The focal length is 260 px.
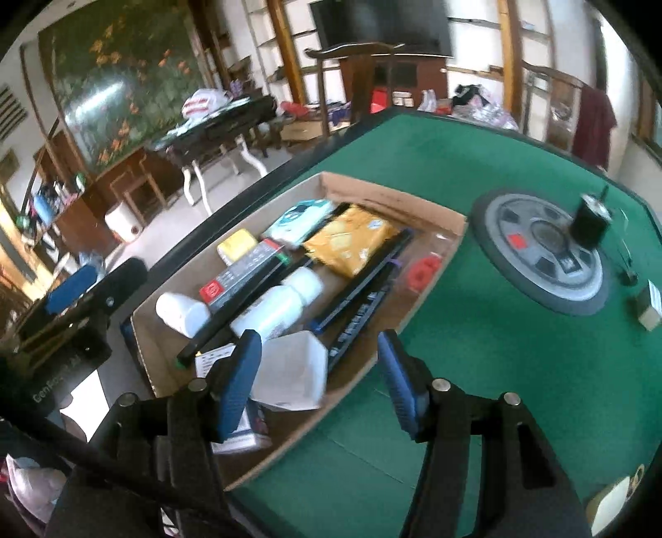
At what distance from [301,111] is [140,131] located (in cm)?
173.5

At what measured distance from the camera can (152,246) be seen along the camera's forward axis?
1.793 meters

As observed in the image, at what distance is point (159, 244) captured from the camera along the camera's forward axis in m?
1.775

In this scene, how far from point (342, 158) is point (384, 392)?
1.310 ft

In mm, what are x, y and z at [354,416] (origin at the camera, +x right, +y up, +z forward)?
(25, -103, 163)

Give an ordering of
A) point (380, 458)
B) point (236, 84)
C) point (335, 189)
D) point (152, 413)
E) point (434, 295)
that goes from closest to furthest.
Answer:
point (152, 413) < point (380, 458) < point (434, 295) < point (335, 189) < point (236, 84)

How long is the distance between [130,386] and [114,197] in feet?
8.581

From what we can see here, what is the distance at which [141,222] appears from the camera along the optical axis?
2004mm

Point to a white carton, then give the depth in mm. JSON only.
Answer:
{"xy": [289, 372], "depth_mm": 151}

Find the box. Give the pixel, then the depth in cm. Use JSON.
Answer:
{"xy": [384, 194], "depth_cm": 27.1}

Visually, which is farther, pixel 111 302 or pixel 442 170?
pixel 442 170

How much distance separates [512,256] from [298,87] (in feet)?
9.435

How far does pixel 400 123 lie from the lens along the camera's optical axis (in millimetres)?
535

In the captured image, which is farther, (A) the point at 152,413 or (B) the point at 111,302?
(B) the point at 111,302

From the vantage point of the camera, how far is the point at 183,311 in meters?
0.209

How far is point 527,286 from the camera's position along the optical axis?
19.5 cm

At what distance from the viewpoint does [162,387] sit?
0.164m

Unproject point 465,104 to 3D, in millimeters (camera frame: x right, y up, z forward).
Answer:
(1037, 1201, 1306)

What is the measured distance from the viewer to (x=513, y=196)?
0.286 m
